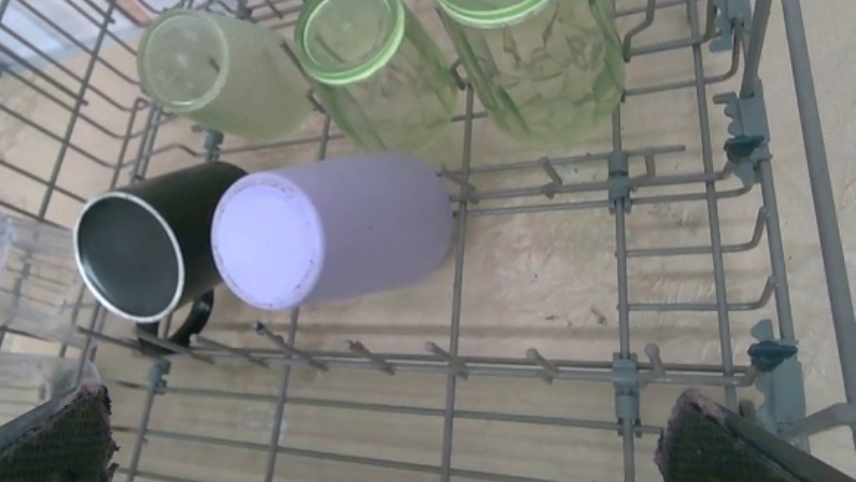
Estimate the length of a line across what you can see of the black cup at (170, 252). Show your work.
Actual span ~ 7.5 cm
Endpoints: (149, 180), (186, 303)
Span in pixels = sqrt((186 - 149)**2 + (303 - 180)**2) = 128 px
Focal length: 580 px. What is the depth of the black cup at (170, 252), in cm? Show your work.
Depth = focal length * actual span / span in pixels = 580 * 7.5 / 128 = 34.0 cm
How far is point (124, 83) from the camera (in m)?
0.623
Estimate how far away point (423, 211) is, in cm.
31.3
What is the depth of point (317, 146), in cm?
45.8
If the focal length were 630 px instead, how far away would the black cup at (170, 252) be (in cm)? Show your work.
Depth = focal length * actual span / span in pixels = 630 * 7.5 / 128 = 36.9 cm
